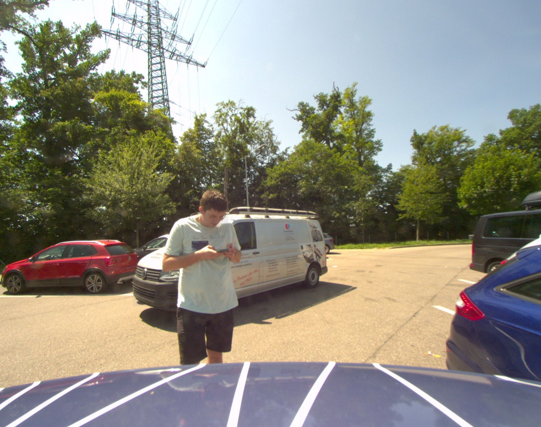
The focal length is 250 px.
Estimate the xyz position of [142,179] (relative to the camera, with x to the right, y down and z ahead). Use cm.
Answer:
(-887, -229, 1677)

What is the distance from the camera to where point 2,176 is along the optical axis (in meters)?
12.0

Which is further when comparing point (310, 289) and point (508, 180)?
point (508, 180)

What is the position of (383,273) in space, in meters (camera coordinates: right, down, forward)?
(4.22, 2.31, 9.79)

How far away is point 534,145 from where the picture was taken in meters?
55.6

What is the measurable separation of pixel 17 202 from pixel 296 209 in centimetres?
2341

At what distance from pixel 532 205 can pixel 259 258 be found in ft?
22.6

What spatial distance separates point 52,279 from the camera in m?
6.24

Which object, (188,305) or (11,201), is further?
(11,201)

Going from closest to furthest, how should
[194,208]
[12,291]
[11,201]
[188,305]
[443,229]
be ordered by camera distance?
[188,305], [12,291], [11,201], [194,208], [443,229]

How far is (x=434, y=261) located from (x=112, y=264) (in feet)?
47.7

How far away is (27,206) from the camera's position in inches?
691

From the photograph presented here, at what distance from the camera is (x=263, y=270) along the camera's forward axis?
522cm

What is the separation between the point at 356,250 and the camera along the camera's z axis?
68.2ft

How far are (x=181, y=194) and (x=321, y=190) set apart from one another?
49.6 feet

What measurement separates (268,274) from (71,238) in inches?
816

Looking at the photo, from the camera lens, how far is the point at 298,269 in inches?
245

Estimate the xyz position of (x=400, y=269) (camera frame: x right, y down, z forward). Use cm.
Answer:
(536, 238, 1092)

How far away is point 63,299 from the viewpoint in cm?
630

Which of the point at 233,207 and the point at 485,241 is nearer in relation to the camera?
the point at 485,241

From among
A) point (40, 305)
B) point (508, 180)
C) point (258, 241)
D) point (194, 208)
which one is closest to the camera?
point (258, 241)

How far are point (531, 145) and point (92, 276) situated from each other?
69.8 meters

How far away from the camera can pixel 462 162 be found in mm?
41953
